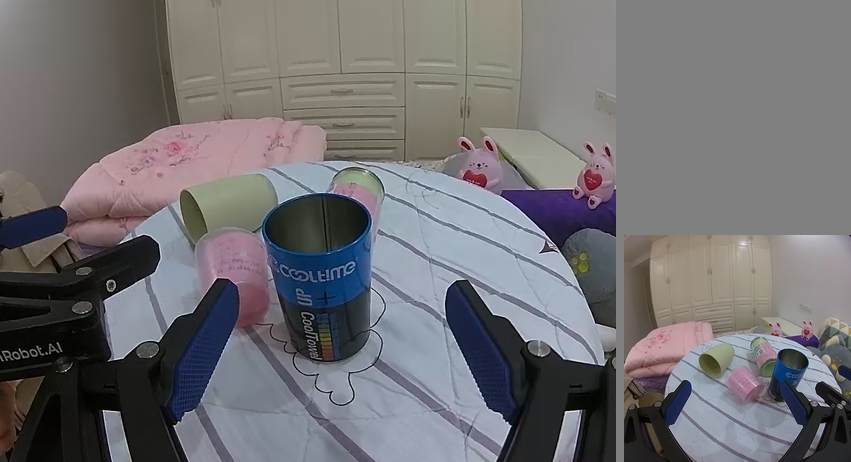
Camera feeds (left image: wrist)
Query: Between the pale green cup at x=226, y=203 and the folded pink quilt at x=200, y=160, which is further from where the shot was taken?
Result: The folded pink quilt
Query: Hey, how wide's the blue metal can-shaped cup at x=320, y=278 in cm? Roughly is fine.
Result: 6 centimetres
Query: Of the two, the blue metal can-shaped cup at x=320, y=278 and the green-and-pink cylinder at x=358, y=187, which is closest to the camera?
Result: The blue metal can-shaped cup
